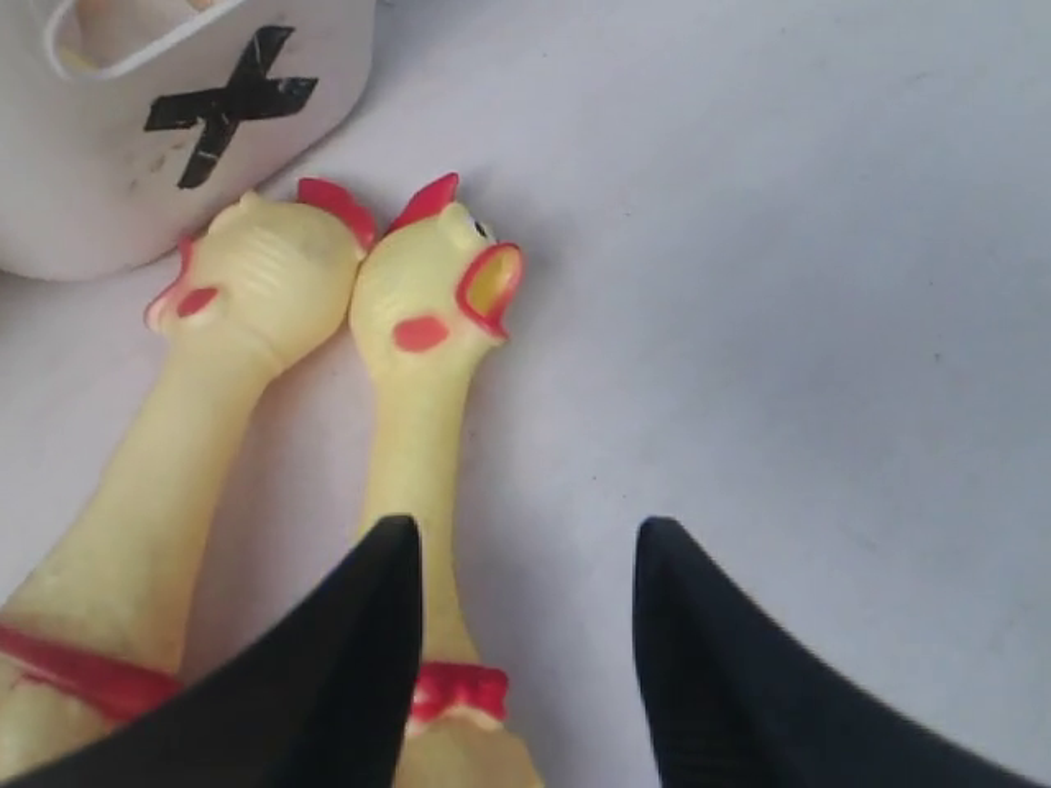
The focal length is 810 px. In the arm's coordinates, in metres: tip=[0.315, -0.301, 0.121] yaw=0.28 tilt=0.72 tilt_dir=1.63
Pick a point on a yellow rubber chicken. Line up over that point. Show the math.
Yellow rubber chicken: pixel (436, 286)
Spot straight below the gripper: (459, 603)
Error right in the image ≈ -0.009 m
Error up in the image ≈ 0.089 m
Image right, in the arm's axes = (cos(yaw), sin(yaw)) = (cos(0.28), sin(0.28)) = (0.961, 0.276)
Image up, in the arm's axes = (-sin(yaw), cos(yaw)) = (-0.276, 0.961)
Move = error right × image right + error up × image up = -0.009 × (0.961, 0.276) + 0.089 × (-0.276, 0.961) = (-0.033, 0.083) m
Target = tip + move = (0.315, -0.301) + (-0.033, 0.083) = (0.282, -0.218) m
Distance to move = √((-0.033)² + 0.083²) = 0.089 m
Lined up already (within 0.02 m)? 0.089 ≥ 0.02, so no
